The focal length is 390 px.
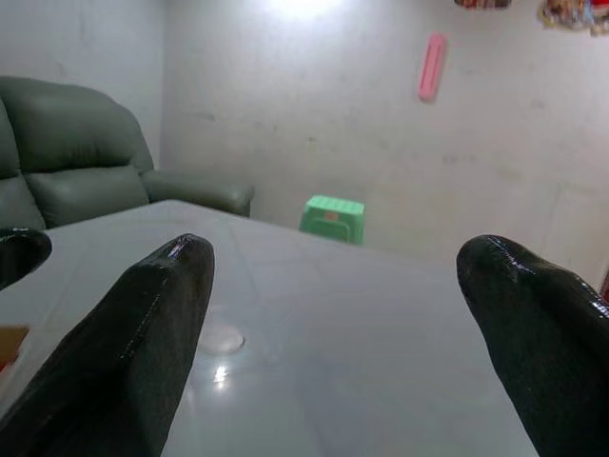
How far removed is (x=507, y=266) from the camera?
0.083m

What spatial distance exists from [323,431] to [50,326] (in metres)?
0.274

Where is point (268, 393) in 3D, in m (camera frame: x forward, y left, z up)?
(0.313, 0.028, -0.139)

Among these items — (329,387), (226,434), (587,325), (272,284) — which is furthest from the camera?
(272,284)

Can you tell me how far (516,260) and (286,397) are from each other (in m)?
0.270

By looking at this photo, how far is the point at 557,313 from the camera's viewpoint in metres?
0.068

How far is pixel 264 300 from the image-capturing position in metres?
0.474

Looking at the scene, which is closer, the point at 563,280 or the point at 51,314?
the point at 563,280

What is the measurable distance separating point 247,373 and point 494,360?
0.281 m

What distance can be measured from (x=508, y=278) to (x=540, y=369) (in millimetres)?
18

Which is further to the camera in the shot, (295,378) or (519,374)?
(295,378)

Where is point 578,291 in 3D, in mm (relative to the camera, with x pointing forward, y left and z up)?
(69, -50, -12)

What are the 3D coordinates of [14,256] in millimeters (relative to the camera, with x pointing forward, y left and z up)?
(191, 143, -17)

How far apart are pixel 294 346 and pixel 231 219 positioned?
49.1 cm

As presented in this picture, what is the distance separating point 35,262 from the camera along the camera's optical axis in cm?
19.2

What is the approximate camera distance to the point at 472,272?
9.5 centimetres

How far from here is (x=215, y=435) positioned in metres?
0.265

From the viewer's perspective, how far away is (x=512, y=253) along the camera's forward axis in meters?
0.086

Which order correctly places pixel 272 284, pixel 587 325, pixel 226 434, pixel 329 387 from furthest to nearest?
pixel 272 284
pixel 329 387
pixel 226 434
pixel 587 325

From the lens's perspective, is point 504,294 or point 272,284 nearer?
point 504,294

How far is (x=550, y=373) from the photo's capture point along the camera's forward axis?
6.9cm

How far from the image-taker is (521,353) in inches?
2.97
